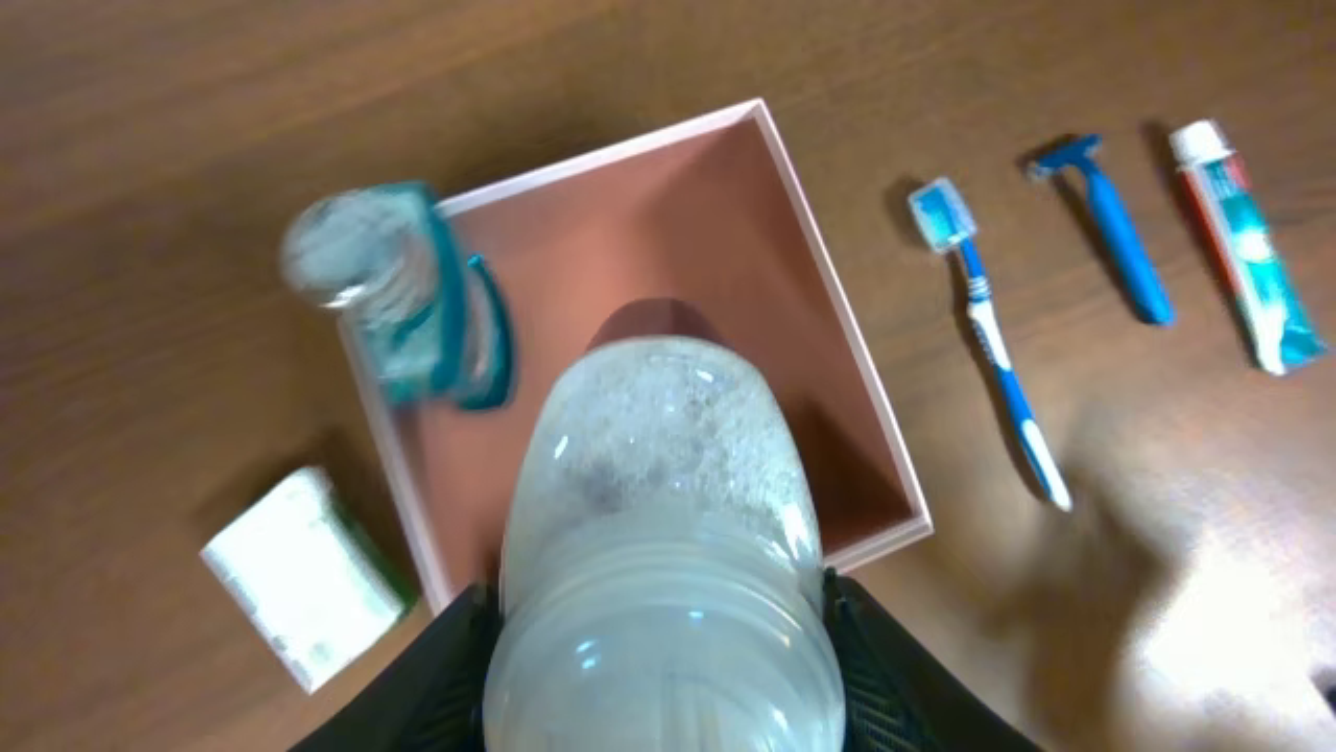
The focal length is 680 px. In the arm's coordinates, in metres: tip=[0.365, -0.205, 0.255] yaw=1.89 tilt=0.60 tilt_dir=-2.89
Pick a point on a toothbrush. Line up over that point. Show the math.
Toothbrush: at (940, 209)
Where the gripper would land: (665, 617)
Offset right in the picture ≈ 0.158 m
Offset up in the picture ≈ 0.166 m
Picture right, in the arm's axes = (cos(yaw), sin(yaw)) = (cos(1.89), sin(1.89)) = (-0.314, 0.949)
Picture up, in the arm's axes = (-sin(yaw), cos(yaw)) = (-0.949, -0.314)
Move = offset right · picture right + offset up · picture up = 0.158 · (-0.314, 0.949) + 0.166 · (-0.949, -0.314) = (-0.207, 0.098) m
Target = tip + move = (0.365, -0.205) + (-0.207, 0.098) = (0.158, -0.107) m
Length of the move = √((-0.207)² + 0.098²) = 0.229 m
Lined up before the move (within 0.02 m)? 0.229 ≥ 0.02, so no
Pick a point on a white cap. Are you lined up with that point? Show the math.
White cap: at (1199, 138)
Where the gripper would land: (665, 617)
Offset right in the picture ≈ 0.309 m
Offset up in the picture ≈ 0.213 m
Picture right, in the arm's axes = (cos(yaw), sin(yaw)) = (cos(1.89), sin(1.89)) = (-0.314, 0.949)
Picture up, in the arm's axes = (-sin(yaw), cos(yaw)) = (-0.949, -0.314)
Move = offset right · picture right + offset up · picture up = 0.309 · (-0.314, 0.949) + 0.213 · (-0.949, -0.314) = (-0.299, 0.226) m
Target = tip + move = (0.365, -0.205) + (-0.299, 0.226) = (0.066, 0.021) m
Length of the move = √((-0.299)² + 0.226²) = 0.375 m
Lined up (within 0.02 m)? 0.375 ≥ 0.02, so no
